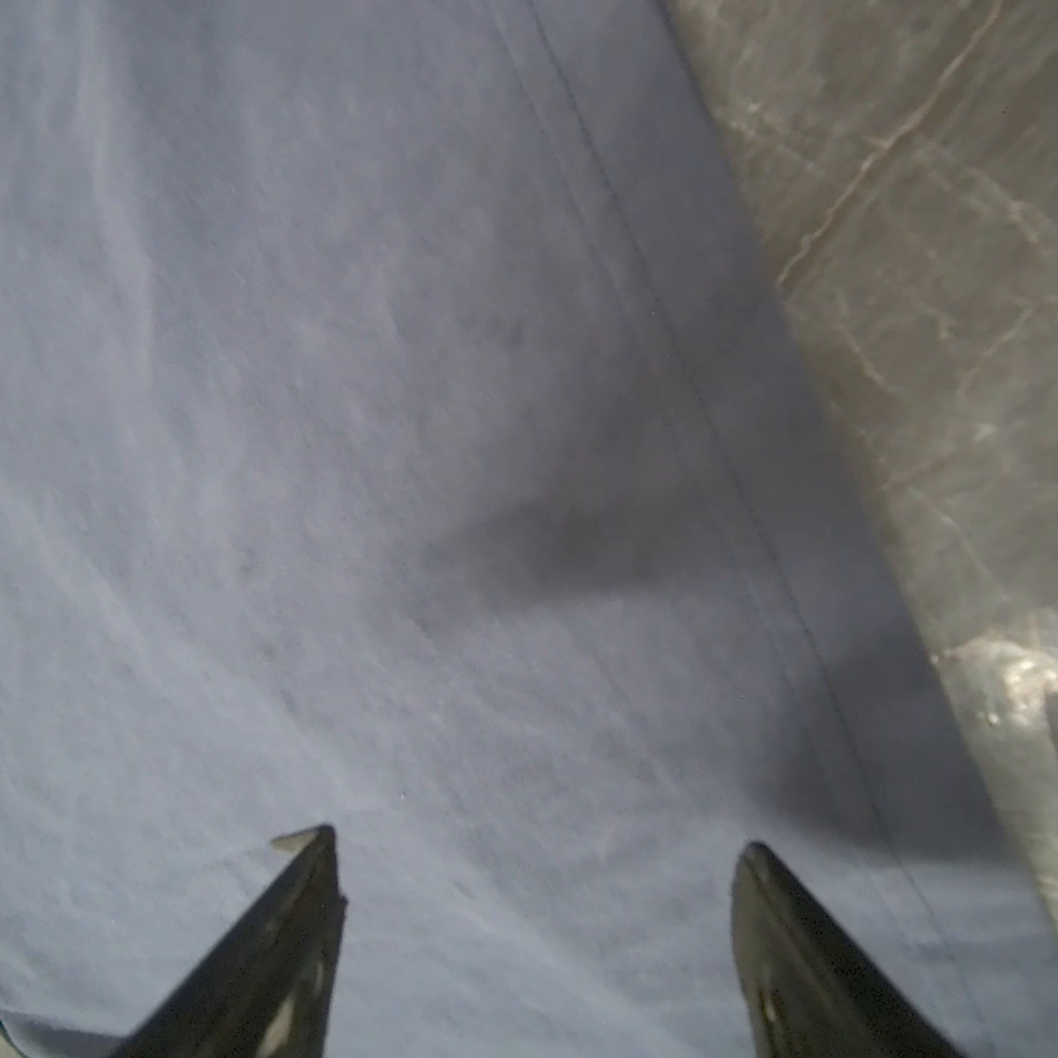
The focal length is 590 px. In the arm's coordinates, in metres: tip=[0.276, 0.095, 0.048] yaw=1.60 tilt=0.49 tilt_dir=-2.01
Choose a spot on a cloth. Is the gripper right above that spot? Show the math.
Cloth: pixel (290, 479)
Where the gripper would land: (609, 737)
Gap right in the picture ≈ -0.078 m
Gap up in the picture ≈ 0.049 m
Picture right, in the arm's axes = (cos(yaw), sin(yaw)) = (cos(1.60), sin(1.60)) = (-0.029, 1.000)
Picture up, in the arm's axes = (-sin(yaw), cos(yaw)) = (-1.000, -0.029)
Move = gap right · picture right + gap up · picture up = -0.078 · (-0.029, 1.000) + 0.049 · (-1.000, -0.029) = (-0.047, -0.079) m
Goal = tip + move = (0.276, 0.095) + (-0.047, -0.079) = (0.229, 0.016) m
Distance to move = √((-0.047)² + (-0.079)²) = 0.092 m
Lined up (within 0.02 m)? 0.092 ≥ 0.02, so no
